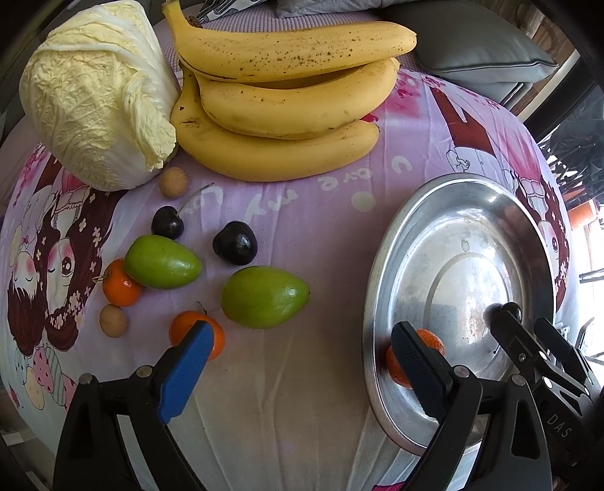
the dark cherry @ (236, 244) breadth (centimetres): 3
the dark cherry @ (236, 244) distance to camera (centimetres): 14
